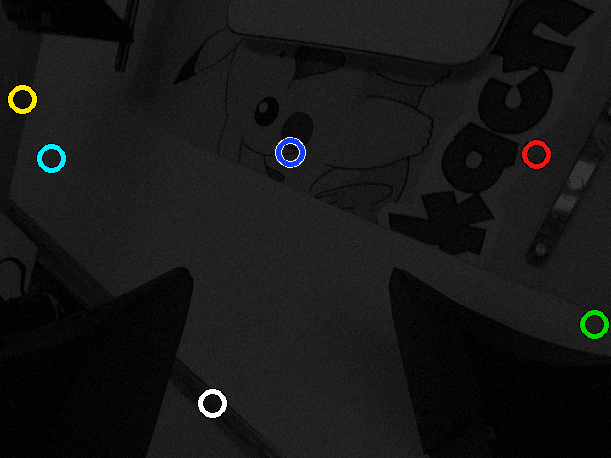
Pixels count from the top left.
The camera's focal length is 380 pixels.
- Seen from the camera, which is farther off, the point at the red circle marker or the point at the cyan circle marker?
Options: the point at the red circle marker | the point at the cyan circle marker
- the point at the cyan circle marker
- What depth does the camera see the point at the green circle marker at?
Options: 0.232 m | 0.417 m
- 0.232 m
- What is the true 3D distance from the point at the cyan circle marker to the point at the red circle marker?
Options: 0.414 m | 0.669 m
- 0.669 m
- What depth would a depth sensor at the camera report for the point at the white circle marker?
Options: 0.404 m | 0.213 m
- 0.404 m
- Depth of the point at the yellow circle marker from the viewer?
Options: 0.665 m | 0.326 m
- 0.665 m
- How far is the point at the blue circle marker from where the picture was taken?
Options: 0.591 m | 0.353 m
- 0.353 m
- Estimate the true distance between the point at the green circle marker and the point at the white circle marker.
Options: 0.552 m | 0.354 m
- 0.354 m
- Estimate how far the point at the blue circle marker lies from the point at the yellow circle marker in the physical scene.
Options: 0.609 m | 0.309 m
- 0.609 m
